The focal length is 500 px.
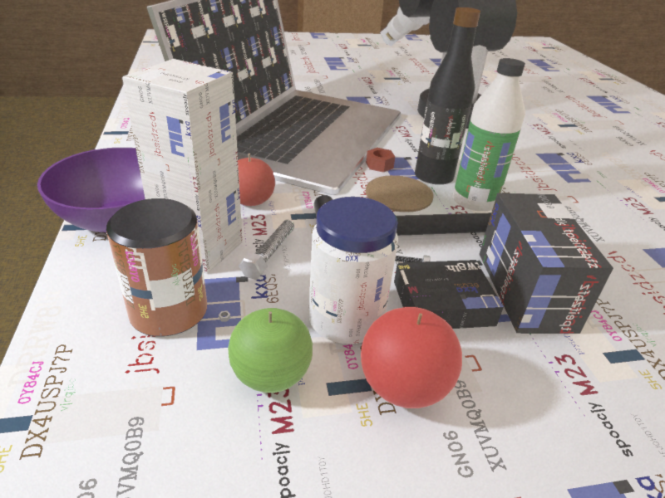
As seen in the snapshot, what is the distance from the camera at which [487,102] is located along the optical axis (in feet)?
1.998

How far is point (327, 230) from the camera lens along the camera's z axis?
0.406 m

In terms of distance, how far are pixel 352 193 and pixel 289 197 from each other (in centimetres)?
8.9

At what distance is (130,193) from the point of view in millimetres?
649

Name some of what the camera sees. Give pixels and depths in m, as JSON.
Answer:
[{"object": "nut", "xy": [380, 159], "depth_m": 0.745}, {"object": "bottle", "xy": [491, 139], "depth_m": 0.621}, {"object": "box", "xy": [542, 264], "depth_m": 0.448}, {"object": "bowl", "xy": [92, 186], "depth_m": 0.636}]

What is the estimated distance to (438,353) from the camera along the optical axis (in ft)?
1.240

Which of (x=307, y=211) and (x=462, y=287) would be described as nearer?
(x=462, y=287)

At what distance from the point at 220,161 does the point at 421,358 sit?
0.904ft

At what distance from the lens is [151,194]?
51.0cm

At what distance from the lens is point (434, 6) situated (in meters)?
0.864

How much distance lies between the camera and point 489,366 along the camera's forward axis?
18.13 inches

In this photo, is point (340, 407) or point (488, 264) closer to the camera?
point (340, 407)

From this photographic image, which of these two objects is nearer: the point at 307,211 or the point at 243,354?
the point at 243,354

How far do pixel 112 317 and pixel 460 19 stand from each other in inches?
20.75

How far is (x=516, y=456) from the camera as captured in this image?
389 millimetres

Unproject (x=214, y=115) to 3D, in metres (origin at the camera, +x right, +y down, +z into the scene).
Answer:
(-0.110, -0.125, 0.467)

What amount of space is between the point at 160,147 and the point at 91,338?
0.188 m

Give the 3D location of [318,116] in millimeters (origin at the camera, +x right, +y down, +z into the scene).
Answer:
(-24, -234, 884)
